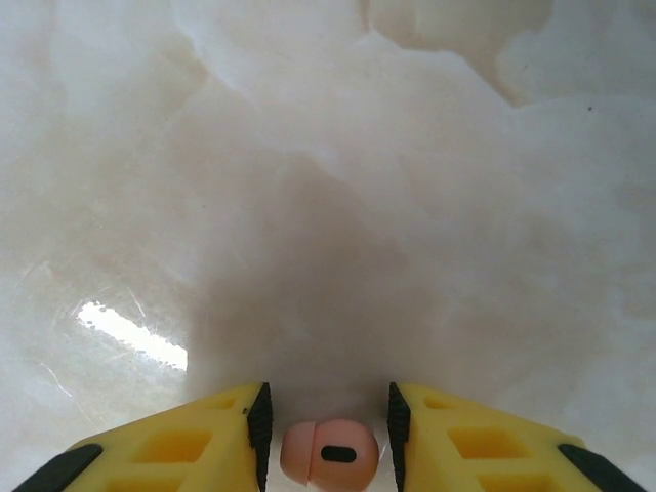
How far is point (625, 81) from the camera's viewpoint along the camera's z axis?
0.273 feet

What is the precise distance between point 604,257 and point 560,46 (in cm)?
4.6

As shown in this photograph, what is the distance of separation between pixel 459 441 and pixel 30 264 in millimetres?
94

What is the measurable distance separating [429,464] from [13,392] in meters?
0.092

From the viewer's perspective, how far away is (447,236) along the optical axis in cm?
8.8

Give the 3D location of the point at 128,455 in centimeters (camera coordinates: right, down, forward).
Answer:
(-3.1, 3.2, 6.2)

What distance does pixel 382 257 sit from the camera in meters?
0.088

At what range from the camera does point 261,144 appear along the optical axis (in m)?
0.083

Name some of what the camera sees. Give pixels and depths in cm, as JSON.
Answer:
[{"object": "pink earbud", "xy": [330, 455], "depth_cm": 8.6}]

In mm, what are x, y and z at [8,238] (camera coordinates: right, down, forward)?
(-68, -3, 85)

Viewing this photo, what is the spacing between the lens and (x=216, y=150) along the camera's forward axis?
0.083 m

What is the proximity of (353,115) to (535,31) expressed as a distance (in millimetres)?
41

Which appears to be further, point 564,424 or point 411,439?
point 564,424

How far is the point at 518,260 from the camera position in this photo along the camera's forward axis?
8.9 cm

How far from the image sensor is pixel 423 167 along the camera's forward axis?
8.5 centimetres

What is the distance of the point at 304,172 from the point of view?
0.085 meters
